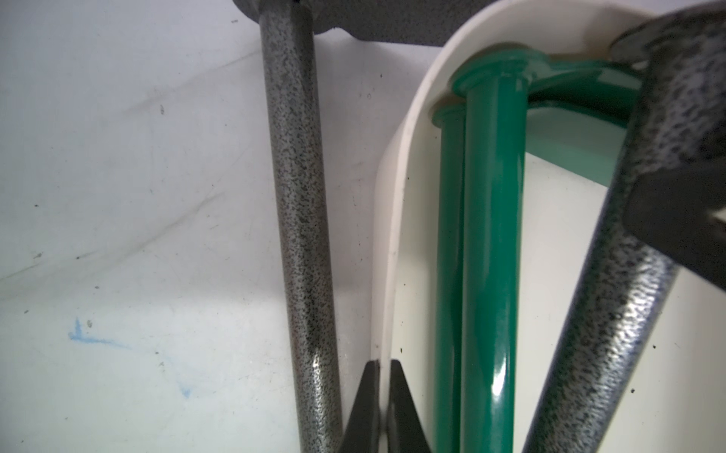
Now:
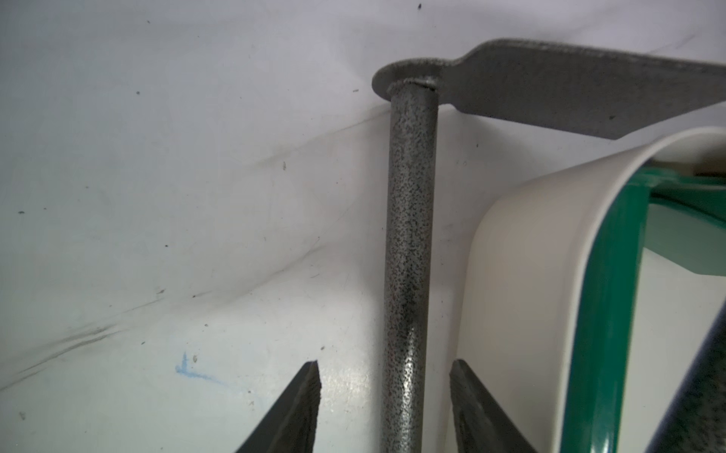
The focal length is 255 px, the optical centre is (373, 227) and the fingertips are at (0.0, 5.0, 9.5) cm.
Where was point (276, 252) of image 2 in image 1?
[166, 204]
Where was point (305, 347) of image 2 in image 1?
[213, 302]
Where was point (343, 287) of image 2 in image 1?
[247, 237]
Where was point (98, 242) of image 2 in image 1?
out of view
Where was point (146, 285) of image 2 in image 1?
[20, 250]
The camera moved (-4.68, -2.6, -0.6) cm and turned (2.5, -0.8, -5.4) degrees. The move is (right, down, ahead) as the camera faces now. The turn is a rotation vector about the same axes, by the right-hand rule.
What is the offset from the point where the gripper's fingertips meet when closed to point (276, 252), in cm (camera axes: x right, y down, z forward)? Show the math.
Match in image 1: (166, 204)
Lens distortion: small
Without the rotation = (166, 204) rotated by (-2.5, 0.8, 5.4) degrees = (175, 196)
Disparity in x = 175 - 276 = -101 px
Pixels from centre = 175 - 373 = -198 px
Depth = (focal length * move right - pixels from centre * move ahead) / disparity = (255 * (-4.68) - (-198) * (-0.6)) / (-101) = (-1193.4 - 118.8) / (-101) = -1312.2 / (-101) = 13.0 cm
Right of the camera = (x - centre x) * depth / focal length = (276 - 373) * 13.0 / 255 = -4.9 cm
Down from the camera = (y - centre y) * depth / focal length = (252 - 227) * 13.0 / 255 = 1.3 cm
From the fingertips = (right, down, depth) - fingertips = (-4.9, 1.3, 13.0) - (0.0, 5.0, 9.5) = (-4.9, -3.7, 3.5) cm
Between the fingers? no
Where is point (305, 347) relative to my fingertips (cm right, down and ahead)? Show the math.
Match in image 1: (213, 302)
Lens distortion: small
Without the rotation = (213, 302) rotated by (-2.5, 0.8, 5.4) degrees = (209, 298)
Disparity in x = 209 - 305 = -96 px
Pixels from centre = 209 - 373 = -164 px
Depth = (focal length * move right - pixels from centre * move ahead) / disparity = (255 * (-4.68) - (-164) * (-0.6)) / (-96) = (-1193.4 - 98.4) / (-96) = -1291.8 / (-96) = 13.5 cm
Right of the camera ~ -3.6 cm
Down from the camera ~ 5.9 cm
From the fingertips = (right, down, depth) - fingertips = (-3.6, 5.9, 13.5) - (0.0, 5.0, 9.5) = (-3.6, 0.9, 4.0) cm
Between the fingers? no
